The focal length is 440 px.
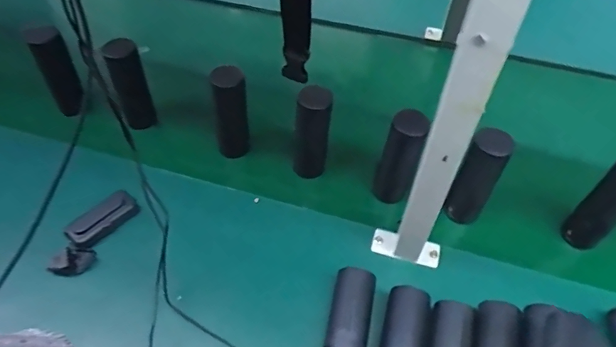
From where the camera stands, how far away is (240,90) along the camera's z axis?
684mm

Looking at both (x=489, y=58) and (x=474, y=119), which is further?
(x=474, y=119)

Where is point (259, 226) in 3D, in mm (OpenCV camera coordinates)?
(-80, 87, 725)

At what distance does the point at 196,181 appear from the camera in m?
0.723

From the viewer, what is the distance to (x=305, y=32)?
0.432 meters

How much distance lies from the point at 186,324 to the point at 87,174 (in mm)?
370

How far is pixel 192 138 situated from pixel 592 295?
69.1 centimetres

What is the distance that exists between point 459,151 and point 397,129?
0.155 m

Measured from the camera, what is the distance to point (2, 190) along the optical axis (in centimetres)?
87.2

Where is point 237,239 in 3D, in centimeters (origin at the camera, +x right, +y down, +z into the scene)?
(-11.5, 10.7, 72.0)

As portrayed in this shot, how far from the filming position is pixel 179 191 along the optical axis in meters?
0.712

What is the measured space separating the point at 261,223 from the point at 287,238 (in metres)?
0.049

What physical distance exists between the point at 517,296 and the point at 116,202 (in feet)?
2.057

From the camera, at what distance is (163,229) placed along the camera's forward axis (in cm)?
60.1

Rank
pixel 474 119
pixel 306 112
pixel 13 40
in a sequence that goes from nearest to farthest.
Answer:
pixel 474 119, pixel 306 112, pixel 13 40

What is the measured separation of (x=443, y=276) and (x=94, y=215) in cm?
54.0

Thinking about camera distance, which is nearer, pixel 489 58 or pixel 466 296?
pixel 489 58

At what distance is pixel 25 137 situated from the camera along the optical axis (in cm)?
83.9

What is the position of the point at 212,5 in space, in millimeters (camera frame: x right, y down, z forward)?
(-268, -471, 1243)

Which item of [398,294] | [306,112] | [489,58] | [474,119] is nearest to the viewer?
[489,58]

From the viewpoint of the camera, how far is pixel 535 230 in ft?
2.344

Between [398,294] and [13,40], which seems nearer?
[398,294]

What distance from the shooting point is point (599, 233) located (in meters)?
0.648
